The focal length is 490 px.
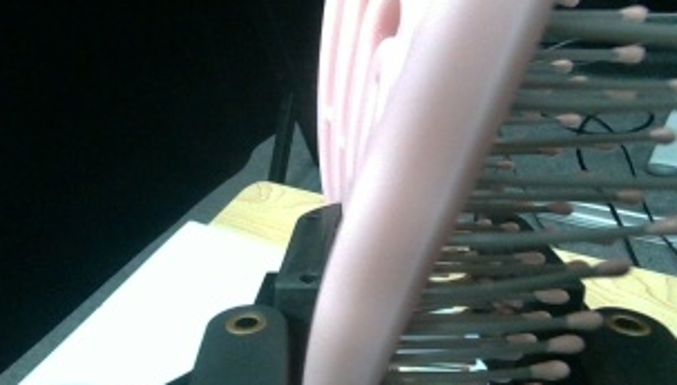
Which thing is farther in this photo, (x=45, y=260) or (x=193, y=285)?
(x=45, y=260)

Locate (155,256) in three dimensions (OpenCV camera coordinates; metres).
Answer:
(-0.191, 0.067, 0.513)

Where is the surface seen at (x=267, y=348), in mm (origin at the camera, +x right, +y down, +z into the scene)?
(-10, 22, 67)

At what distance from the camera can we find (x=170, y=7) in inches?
49.28

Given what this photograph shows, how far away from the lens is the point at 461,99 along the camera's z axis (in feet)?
0.140

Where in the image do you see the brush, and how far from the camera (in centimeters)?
(412, 177), 4.6 centimeters

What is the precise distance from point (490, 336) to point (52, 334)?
1476 millimetres

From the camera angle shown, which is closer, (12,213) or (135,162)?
(12,213)

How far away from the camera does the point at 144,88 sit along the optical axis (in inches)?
49.52

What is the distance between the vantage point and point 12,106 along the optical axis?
104.6 cm

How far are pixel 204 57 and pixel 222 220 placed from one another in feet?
3.048

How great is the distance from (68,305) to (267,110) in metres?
0.798

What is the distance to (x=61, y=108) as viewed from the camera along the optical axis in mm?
1119

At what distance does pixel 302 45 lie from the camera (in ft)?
4.761

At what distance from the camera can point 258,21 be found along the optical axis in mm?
1430

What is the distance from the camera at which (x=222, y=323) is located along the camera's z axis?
7.2 cm

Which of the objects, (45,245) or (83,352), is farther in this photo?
(45,245)

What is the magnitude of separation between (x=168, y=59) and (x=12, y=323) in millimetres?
749
